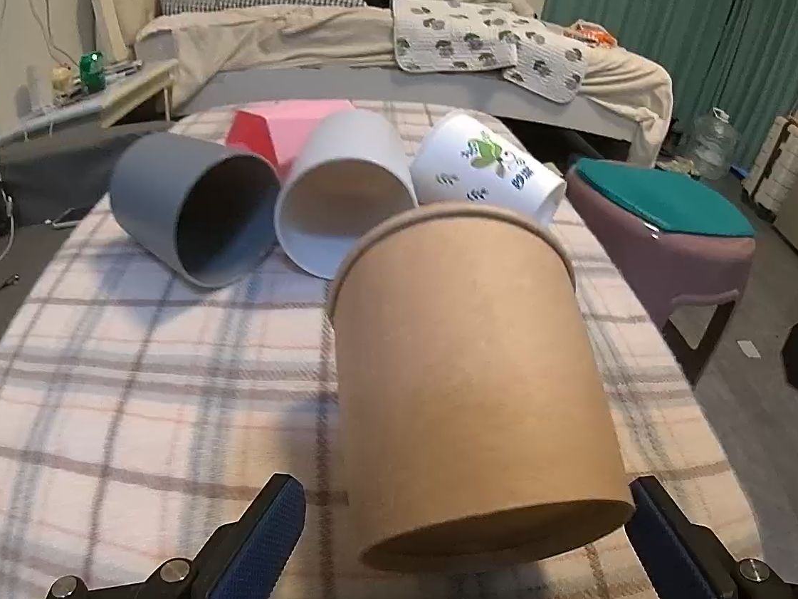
| Euclidean distance the plaid blanket at [133, 408] to the brown paper cup at [478, 446] | 6 inches. |
| camera depth of the grey cup at [196, 202] | 8 inches. |
| nearer item, the white cup at [462, 160] vs the plaid blanket at [133, 408] | The plaid blanket. |
